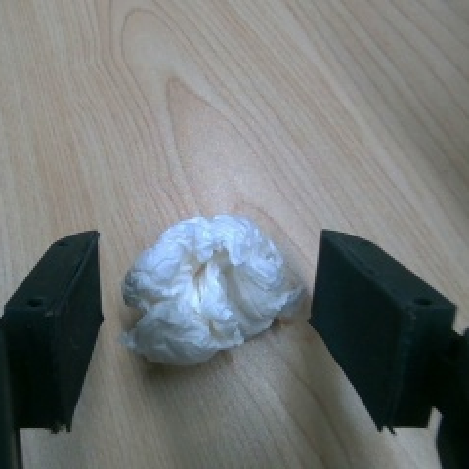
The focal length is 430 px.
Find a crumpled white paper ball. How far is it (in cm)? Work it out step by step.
Position in the image: (208, 288)
Edge pixels: (165, 230), (230, 347)
Span in pixels = √((230 − 165)² + (347 − 230)²) = 134 px
Real span ≈ 3.3 cm
Depth = focal length × real span ÷ span in pixels = 430 × 3.3 ÷ 134 = 10.6 cm
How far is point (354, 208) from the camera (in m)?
0.13
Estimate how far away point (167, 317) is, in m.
0.10
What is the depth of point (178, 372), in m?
0.11
